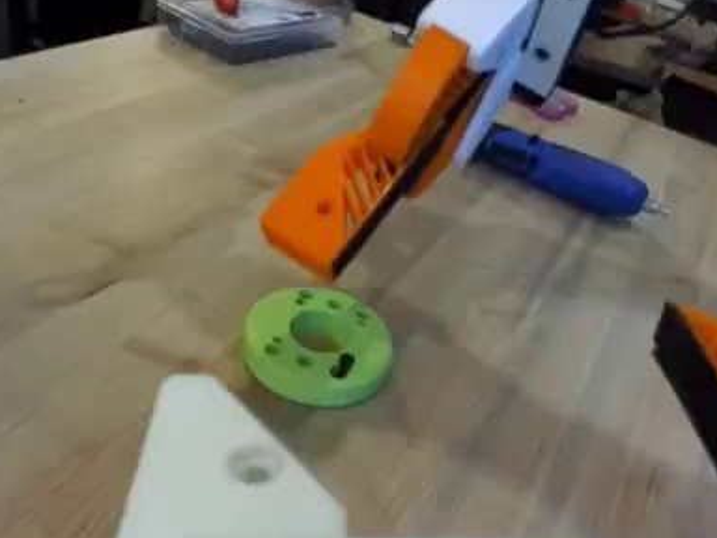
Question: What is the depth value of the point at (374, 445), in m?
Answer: 0.361 meters

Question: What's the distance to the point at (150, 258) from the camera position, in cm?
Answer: 45.2 centimeters

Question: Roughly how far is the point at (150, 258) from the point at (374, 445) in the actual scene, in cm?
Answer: 20.1 centimeters

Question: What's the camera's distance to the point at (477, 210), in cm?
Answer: 60.9 centimeters

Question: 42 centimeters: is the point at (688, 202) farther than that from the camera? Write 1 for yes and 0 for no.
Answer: 1

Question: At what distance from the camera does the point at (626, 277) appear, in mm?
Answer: 568 millimeters

